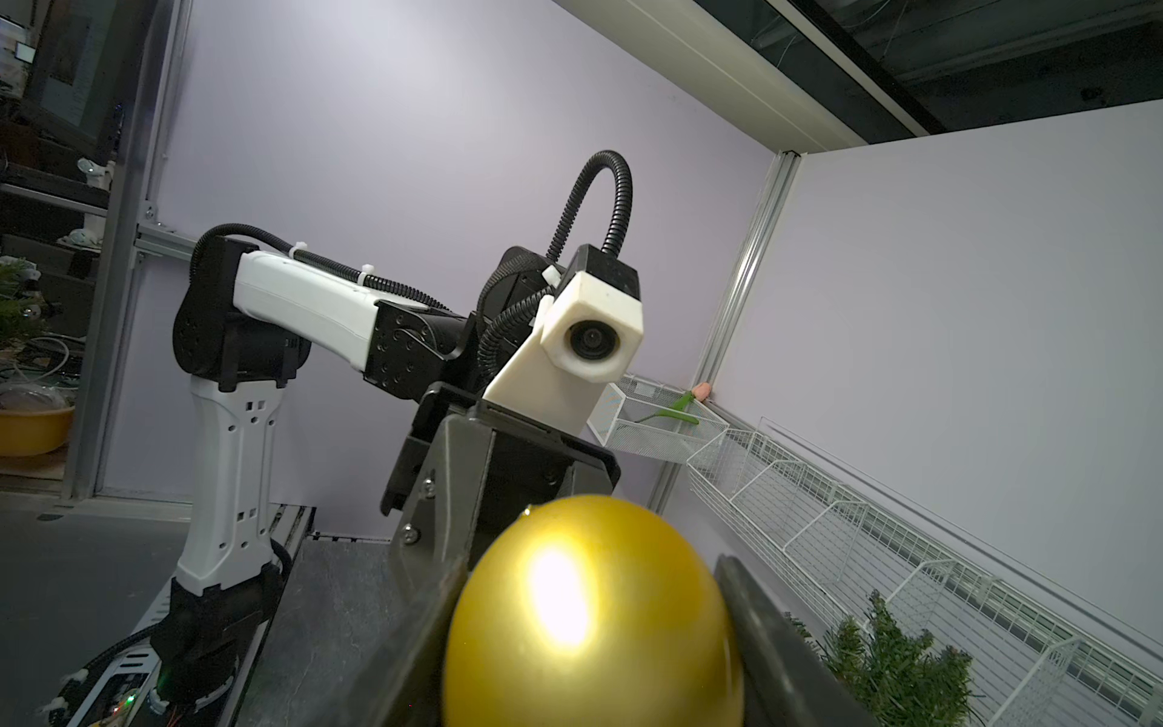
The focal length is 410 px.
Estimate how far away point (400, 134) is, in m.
0.67
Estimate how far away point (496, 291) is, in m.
0.24
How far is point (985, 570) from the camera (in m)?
0.49
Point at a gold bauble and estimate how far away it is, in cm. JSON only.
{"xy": [591, 634], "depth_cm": 6.5}
